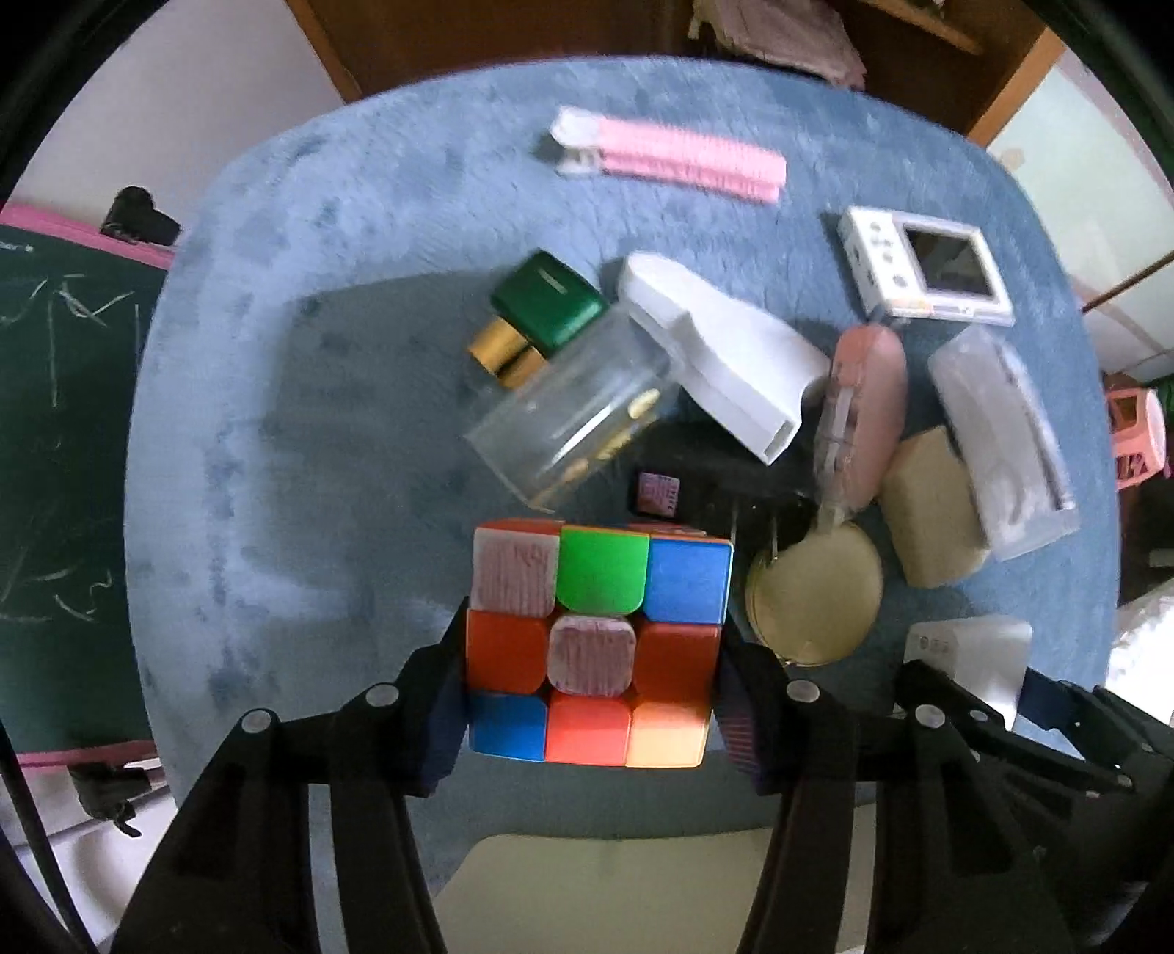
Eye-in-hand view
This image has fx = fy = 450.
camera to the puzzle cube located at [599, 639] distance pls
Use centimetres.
8.6 centimetres
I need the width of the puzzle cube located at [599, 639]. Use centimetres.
1.8 centimetres
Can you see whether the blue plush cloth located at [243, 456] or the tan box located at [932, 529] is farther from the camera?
the blue plush cloth
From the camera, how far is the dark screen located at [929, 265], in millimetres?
138 millimetres
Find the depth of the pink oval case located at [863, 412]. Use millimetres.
126 millimetres
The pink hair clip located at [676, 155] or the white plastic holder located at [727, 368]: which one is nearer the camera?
the white plastic holder
